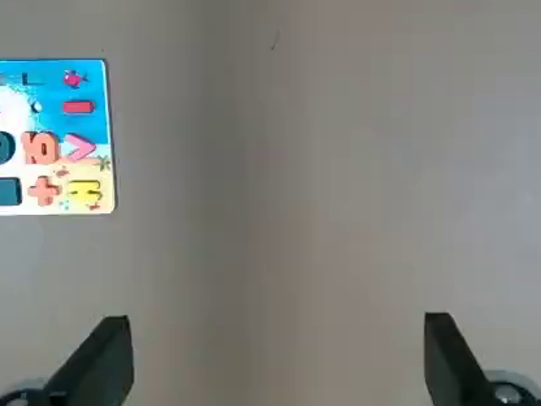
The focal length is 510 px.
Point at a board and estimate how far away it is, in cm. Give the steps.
Position in the image: (3, 139)
Edge pixels: (2, 60), (4, 213)
Size in the image = sqrt((4 - 2)**2 + (213 - 60)**2) = 153 px
True size ~ 18.0 cm
Depth = focal length * true size / size in the image = 510 * 18.0 / 153 = 60.0 cm
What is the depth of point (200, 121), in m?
0.576
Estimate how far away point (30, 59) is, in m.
0.567
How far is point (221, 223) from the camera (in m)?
0.593
